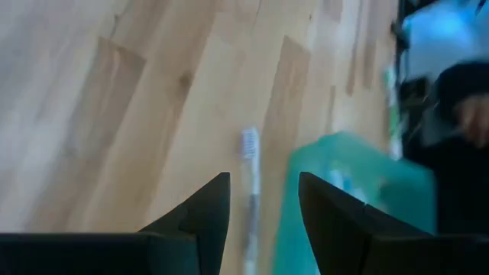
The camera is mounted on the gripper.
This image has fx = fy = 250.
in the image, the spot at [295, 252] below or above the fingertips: below
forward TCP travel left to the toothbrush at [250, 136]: 5.7 inches
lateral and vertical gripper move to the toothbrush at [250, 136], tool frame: left: 0.3 inches, down: 1.1 inches
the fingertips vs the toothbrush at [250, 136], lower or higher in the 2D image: lower
